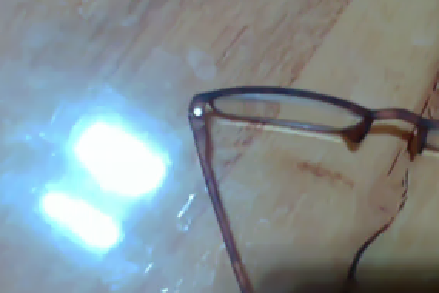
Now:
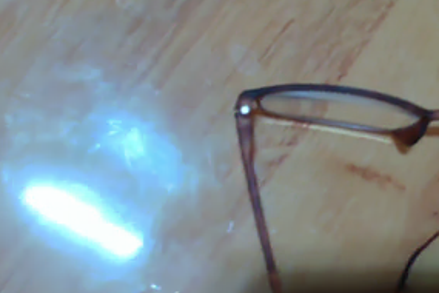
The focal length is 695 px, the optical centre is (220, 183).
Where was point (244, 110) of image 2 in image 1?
[197, 112]
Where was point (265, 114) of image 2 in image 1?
[220, 116]
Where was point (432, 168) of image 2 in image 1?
[379, 165]
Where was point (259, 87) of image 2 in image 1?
[213, 90]
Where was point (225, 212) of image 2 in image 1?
[184, 208]
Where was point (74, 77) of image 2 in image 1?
[39, 83]
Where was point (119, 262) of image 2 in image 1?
[83, 258]
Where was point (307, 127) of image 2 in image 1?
[261, 127]
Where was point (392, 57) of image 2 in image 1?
[342, 61]
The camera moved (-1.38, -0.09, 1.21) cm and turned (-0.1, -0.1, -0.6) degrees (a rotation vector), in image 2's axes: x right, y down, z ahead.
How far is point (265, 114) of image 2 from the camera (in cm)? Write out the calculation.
Same point in image 1: (220, 116)
Lens distortion: small
With the camera's turn undone = (220, 116) rotated by (0.1, 0.1, 0.6) degrees = (222, 115)
Shift in x = 222 − 265 = -43 px
Pixels from centre = 222 − 220 = 2 px
Depth = (focal length × move right − pixels from centre × move ahead) / shift = (695 × (-1.38) − 2 × 1.21) / (-43) = (-959.1 − 2.42) / (-43) = -961.52 / (-43) = 22.4 cm
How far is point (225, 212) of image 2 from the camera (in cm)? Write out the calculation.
Same point in image 1: (184, 208)
Lens distortion: small
With the camera's turn undone = (184, 208) rotated by (0.1, 0.1, 0.6) degrees = (185, 206)
Shift in x = 185 − 225 = -40 px
Pixels from centre = 185 − 220 = -35 px
Depth = (focal length × move right − pixels from centre × move ahead) / shift = (695 × (-1.38) − (-35) × 1.21) / (-40) = (-959.1 − (-42.35)) / (-40) = -916.75 / (-40) = 22.9 cm
